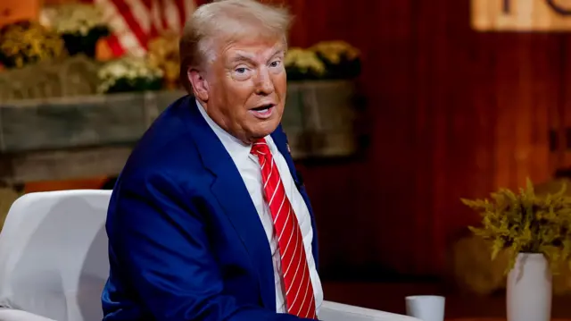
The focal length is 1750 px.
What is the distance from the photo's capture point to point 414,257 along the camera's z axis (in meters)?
9.27

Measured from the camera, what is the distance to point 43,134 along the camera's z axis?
7.32 m

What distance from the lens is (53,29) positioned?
786 cm

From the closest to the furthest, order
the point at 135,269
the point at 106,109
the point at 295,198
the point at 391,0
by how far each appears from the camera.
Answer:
1. the point at 135,269
2. the point at 295,198
3. the point at 106,109
4. the point at 391,0

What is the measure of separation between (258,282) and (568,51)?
18.1 feet

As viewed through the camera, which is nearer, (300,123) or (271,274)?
(271,274)

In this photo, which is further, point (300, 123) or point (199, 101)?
point (300, 123)

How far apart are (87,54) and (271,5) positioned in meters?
4.73

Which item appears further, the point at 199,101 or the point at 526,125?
the point at 526,125

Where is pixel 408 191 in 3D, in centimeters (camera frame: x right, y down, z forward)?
(65, 16, 926)

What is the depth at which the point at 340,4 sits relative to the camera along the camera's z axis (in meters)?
9.49

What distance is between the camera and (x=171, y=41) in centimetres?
833

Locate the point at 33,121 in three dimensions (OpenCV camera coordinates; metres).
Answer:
(-1.05, -0.16, 7.28)

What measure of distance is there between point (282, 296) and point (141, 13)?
8.70 metres

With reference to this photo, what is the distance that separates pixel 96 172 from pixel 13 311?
159 inches

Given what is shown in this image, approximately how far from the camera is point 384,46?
9.23 m

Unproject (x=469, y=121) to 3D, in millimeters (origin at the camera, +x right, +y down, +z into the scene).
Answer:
(935, -199, 8895)

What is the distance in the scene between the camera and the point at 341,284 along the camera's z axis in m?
9.08

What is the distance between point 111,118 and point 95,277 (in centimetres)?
369

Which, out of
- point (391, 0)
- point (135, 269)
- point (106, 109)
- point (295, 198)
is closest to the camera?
point (135, 269)

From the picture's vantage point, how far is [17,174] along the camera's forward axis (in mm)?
7259

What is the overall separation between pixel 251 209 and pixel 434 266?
5.95 m

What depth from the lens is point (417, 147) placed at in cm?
915
